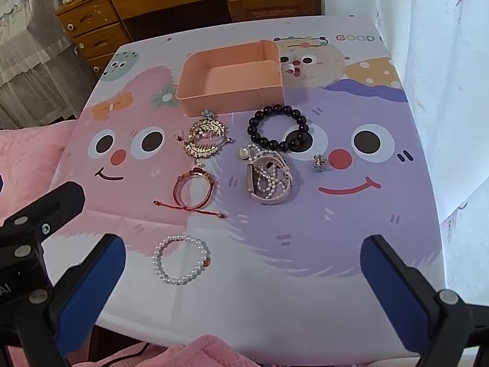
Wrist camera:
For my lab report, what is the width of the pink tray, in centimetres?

about 18.7 cm

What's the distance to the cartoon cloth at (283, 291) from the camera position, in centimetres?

about 30.1 cm

